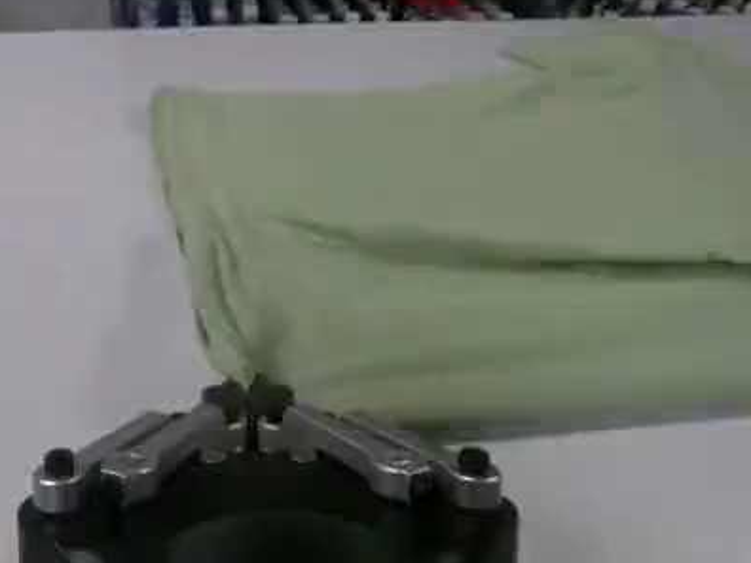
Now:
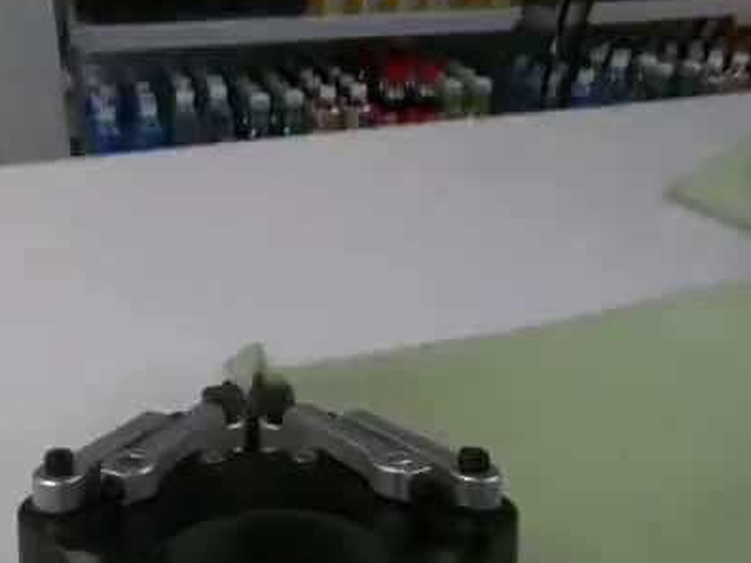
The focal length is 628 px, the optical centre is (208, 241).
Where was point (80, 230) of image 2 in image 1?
[91, 69]
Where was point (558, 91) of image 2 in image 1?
hidden
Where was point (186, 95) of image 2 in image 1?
[222, 12]
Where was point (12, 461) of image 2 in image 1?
[30, 164]
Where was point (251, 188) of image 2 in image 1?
[217, 54]
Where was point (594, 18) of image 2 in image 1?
out of view
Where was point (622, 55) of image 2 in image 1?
out of view
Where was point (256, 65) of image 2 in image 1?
out of view
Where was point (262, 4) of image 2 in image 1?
out of view
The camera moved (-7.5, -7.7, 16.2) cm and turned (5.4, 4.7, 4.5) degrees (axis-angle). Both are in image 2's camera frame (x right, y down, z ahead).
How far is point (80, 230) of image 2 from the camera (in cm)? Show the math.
Match in image 1: (91, 69)
Lens distortion: small
Without the rotation = (91, 69) rotated by (-5.4, -4.7, -4.5) degrees = (29, 140)
Shift in y = 140 − 230 = -90 px
Pixels from centre = 140 − 241 = -101 px
Depth = (focal length × move down − pixels from centre × move ahead) ÷ shift = (628 × (-7.7) − (-101) × 16.2) ÷ (-90) = (-4835.6 − (-1636.2)) ÷ (-90) = -3199.4 ÷ (-90) = 35.5 cm
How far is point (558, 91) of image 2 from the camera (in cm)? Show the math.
Match in image 1: hidden, so can't triangulate
Depth by eye ≈ 126.5 cm
